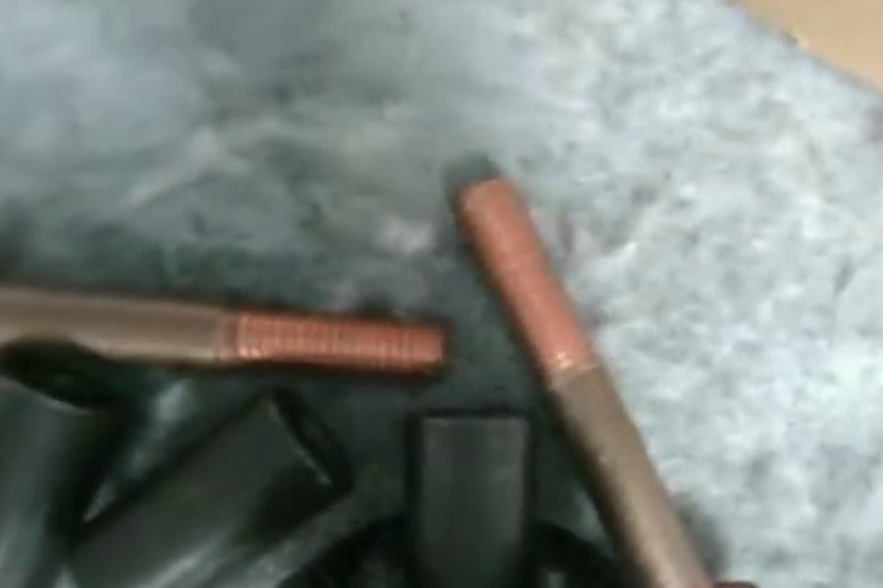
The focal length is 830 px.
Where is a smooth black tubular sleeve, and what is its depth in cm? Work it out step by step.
Pixel: (270, 469)
Edges: (168, 462), (243, 565)
Size in the image = √((243 − 168)² + (565 − 462)²) = 127 px
Actual size ≈ 1.6 cm
Depth = focal length × actual size / size in the image = 830 × 1.6 / 127 = 10.5 cm
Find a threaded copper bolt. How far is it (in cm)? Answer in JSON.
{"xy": [651, 537], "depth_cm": 11.0}
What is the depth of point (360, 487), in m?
0.116
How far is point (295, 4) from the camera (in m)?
0.107
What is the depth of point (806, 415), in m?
0.115
